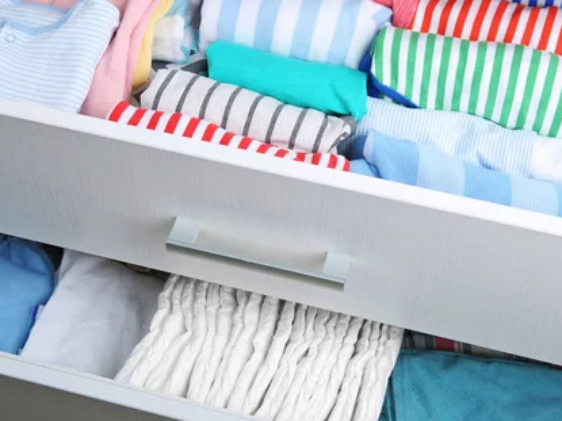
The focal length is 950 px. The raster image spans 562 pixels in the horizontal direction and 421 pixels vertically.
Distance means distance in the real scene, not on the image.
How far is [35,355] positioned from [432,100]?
502 mm

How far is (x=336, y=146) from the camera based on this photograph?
3.29 feet

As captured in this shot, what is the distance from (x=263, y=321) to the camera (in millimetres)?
978

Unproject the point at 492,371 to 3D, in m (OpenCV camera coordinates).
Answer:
(0.22, 0.17, 0.99)

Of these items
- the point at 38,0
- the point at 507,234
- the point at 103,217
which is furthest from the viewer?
the point at 38,0

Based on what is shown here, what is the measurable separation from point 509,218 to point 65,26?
0.55 meters

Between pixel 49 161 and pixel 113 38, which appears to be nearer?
pixel 49 161

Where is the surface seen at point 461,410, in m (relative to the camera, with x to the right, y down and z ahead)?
(0.18, 0.20, 0.96)

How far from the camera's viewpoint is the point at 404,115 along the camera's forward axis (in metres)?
1.02

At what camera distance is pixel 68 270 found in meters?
1.06

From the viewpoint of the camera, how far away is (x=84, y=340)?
1.00 m

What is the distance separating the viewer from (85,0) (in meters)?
1.04

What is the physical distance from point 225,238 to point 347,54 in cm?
29

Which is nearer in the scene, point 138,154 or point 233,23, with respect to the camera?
point 138,154

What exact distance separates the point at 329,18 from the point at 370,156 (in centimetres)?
18

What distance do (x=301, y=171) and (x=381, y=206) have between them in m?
0.07

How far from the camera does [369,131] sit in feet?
3.26

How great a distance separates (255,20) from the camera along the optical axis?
1.06 meters

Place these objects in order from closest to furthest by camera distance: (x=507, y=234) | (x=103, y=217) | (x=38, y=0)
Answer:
(x=507, y=234) → (x=103, y=217) → (x=38, y=0)

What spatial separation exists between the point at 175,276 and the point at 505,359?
362mm

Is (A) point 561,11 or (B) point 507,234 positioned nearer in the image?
(B) point 507,234

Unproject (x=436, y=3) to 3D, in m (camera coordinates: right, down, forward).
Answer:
(0.18, -0.24, 1.08)

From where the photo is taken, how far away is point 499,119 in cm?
102
